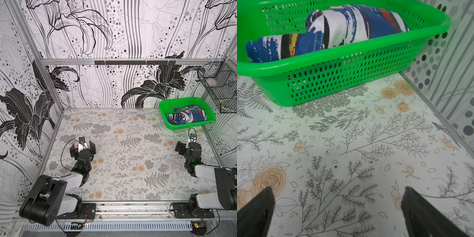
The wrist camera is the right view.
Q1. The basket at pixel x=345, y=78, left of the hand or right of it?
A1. Right

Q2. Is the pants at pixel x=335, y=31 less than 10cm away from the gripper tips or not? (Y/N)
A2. N

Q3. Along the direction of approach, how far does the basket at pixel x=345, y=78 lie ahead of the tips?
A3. 17.1cm

